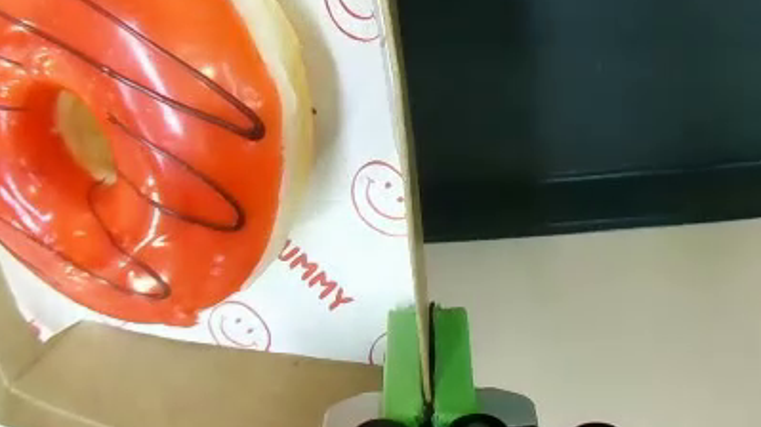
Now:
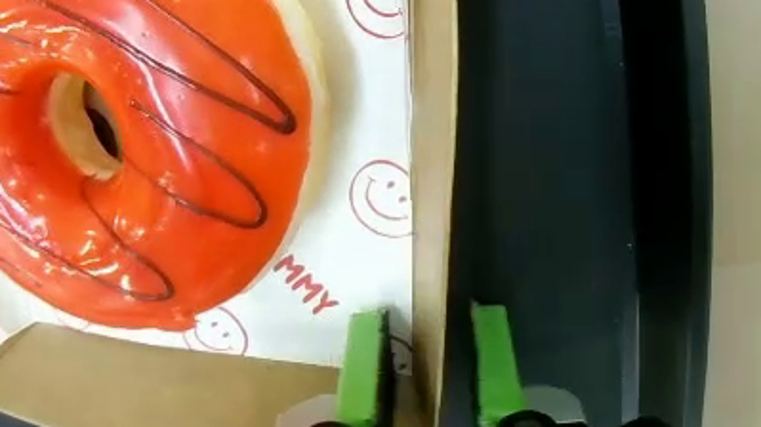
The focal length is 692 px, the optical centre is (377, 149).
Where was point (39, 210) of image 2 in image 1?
moved
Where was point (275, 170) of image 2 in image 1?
moved
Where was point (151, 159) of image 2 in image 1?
moved
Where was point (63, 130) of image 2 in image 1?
moved
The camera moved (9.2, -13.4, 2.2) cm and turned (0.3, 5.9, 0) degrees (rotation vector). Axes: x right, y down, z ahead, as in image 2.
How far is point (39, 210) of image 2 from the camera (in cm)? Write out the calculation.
In image 1: it moved, so can't triangulate
Depth by eye ~ 12.4 cm
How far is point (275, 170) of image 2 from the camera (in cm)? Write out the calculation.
In image 1: it moved, so can't triangulate
Depth by eye ~ 11.6 cm
